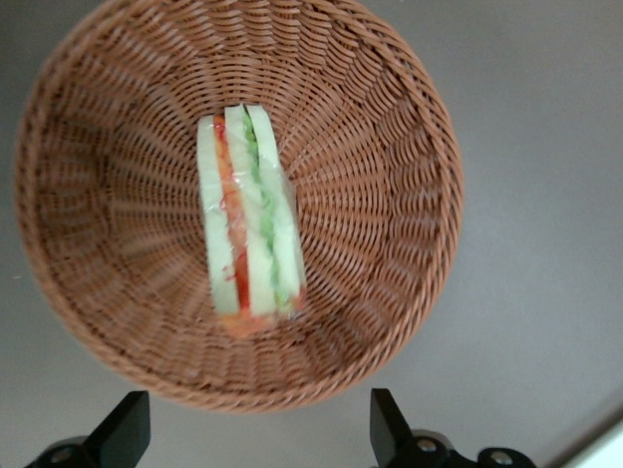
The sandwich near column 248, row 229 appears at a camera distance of 233mm.
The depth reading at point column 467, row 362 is 337mm.
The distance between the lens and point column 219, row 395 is 267mm.
